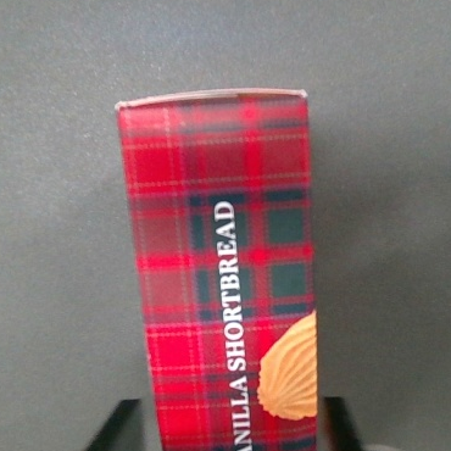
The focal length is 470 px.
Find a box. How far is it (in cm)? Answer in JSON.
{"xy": [217, 168], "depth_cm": 10.0}
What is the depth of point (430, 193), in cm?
20.5
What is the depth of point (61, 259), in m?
0.205
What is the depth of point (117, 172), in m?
0.197
